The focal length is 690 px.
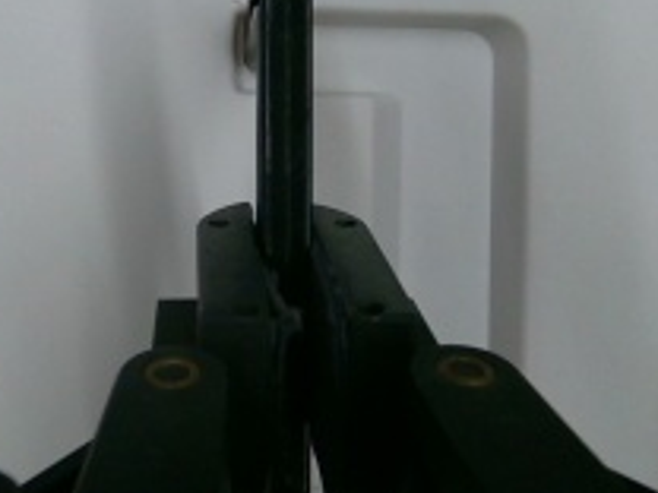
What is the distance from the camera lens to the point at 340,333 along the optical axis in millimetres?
78

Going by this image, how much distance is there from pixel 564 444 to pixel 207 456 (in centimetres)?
3.1

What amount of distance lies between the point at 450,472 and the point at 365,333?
0.018 meters

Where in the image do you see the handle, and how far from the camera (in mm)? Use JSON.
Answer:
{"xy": [283, 102], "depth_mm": 90}

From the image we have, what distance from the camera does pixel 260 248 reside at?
94 millimetres

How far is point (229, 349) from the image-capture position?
76 mm

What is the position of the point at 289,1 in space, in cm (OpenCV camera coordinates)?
(-0.5, -3.2, 8.8)

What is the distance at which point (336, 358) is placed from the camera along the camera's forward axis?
0.078 metres

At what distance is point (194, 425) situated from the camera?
6.2 cm

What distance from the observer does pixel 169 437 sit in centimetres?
6.0

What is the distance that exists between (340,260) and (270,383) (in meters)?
0.020

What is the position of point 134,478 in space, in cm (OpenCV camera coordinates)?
(-1.6, 1.9, 5.5)

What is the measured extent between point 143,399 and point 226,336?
14 millimetres

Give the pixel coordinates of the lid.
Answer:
(23, 71)

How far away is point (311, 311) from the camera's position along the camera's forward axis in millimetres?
88

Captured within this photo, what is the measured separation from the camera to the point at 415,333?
7.9cm
